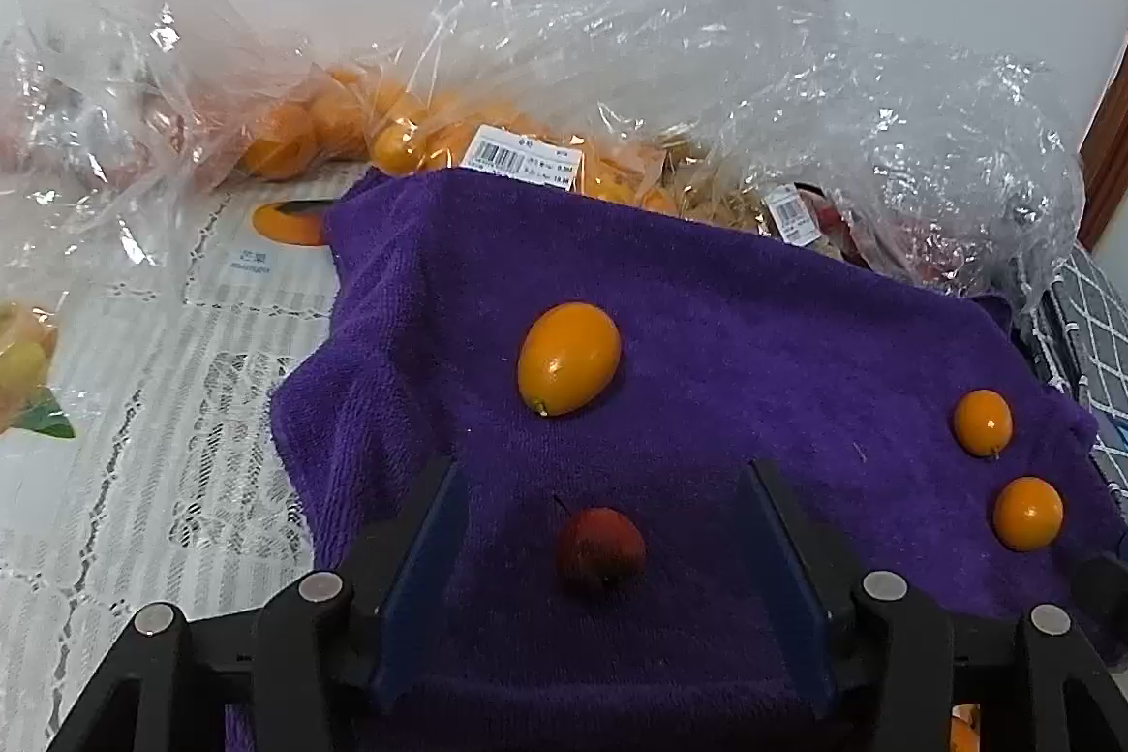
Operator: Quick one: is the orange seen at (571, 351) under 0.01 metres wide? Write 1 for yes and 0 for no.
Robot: 0
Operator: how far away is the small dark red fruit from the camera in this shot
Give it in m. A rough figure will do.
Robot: Estimated at 0.15 metres.
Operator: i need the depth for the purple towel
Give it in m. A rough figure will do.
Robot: That's 0.27 metres.
